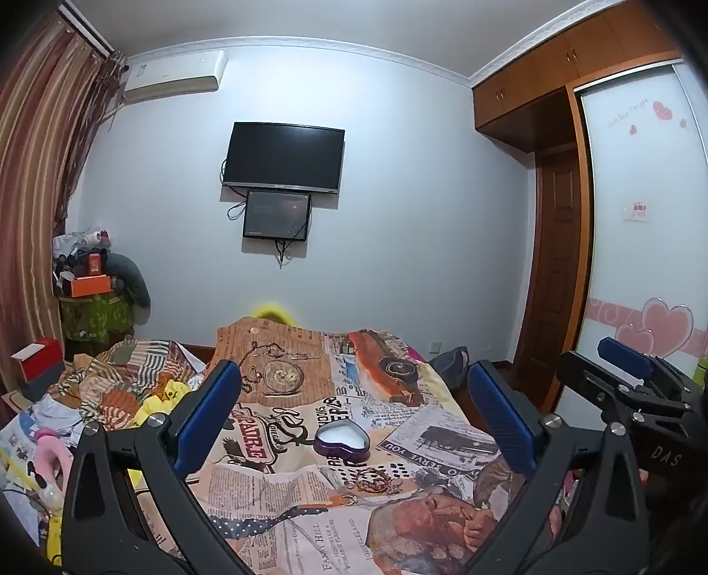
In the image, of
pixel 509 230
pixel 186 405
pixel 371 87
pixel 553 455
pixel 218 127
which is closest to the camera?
pixel 553 455

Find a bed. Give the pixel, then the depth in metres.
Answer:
(309, 500), 0.294 metres

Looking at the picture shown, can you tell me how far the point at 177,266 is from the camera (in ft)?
4.945

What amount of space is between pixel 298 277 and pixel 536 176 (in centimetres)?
221.3

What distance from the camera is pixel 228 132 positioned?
4.771 feet

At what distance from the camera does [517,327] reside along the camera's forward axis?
2.118 meters

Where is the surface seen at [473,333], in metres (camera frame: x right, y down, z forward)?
(0.983, 0.394, 2.078)

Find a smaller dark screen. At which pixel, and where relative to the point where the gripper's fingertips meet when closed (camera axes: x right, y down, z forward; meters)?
(277, 216), offset (-0.465, -0.452, 1.416)

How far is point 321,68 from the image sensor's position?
1.504m

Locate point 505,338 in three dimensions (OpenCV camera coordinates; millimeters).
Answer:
(1368, 482, 2176)

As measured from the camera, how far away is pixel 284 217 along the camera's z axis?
1.558m

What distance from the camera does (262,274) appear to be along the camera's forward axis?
1.652 meters

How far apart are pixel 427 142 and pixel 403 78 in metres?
0.586

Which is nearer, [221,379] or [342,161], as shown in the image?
[221,379]

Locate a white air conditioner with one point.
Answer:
(175, 75)

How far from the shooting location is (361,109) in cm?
161.9

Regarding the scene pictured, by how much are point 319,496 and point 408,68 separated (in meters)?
2.479

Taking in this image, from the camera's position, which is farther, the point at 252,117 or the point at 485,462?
the point at 252,117

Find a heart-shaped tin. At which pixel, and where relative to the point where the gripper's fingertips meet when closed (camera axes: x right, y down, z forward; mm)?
(341, 438), offset (-24, 251, 318)

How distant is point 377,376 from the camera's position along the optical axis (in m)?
0.931

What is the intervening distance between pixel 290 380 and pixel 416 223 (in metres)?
1.408

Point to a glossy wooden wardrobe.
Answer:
(570, 86)

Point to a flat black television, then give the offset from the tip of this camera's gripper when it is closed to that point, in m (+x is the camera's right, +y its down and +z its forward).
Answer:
[283, 158], offset (-0.439, -0.816, 1.373)
